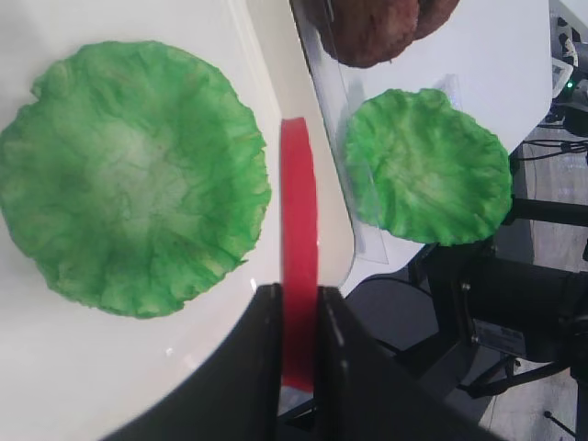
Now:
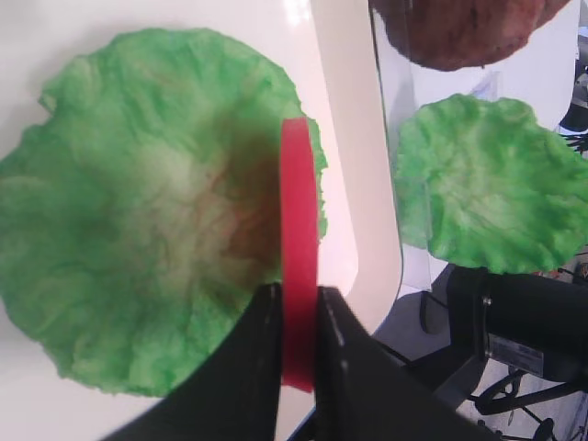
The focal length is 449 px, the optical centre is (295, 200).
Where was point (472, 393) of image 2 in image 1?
[461, 382]
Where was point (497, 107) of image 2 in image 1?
[420, 96]
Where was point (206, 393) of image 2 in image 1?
on the gripper
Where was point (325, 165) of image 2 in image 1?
[264, 144]
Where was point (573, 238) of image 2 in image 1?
[498, 205]
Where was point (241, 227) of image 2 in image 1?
[191, 190]
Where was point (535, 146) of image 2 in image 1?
[454, 127]
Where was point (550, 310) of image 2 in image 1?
[523, 291]
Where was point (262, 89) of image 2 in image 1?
[201, 84]
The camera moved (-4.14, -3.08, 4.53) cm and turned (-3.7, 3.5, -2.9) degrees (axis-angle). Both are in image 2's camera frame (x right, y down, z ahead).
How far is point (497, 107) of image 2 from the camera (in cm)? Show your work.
In image 1: (420, 96)
Lens distortion: small
Without the rotation = (420, 96) rotated by (3.7, -3.5, 2.9) degrees = (399, 73)
Parallax in x = 399 - 497 = -98 px
Pixels from centre = 399 - 295 = 104 px
Depth = (focal length · move right - pixels from centre · move ahead) / parallax = (449 · (-4.14) - 104 · 4.53) / (-98) = (-1858.86 - 471.12) / (-98) = -2329.98 / (-98) = 23.8 cm
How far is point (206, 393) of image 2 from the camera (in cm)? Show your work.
In image 1: it moves with the camera, so can't triangulate
Estimated depth ≈ 7.0 cm
